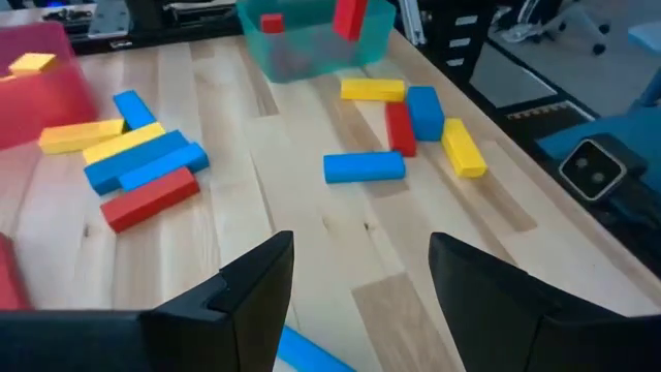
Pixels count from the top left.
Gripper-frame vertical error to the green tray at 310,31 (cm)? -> up 9.5
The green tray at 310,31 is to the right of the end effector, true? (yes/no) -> no
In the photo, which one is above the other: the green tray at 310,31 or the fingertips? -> the green tray at 310,31
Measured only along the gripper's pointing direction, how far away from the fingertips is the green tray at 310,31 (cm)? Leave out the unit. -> 32.8
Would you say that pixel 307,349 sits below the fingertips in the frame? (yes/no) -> yes
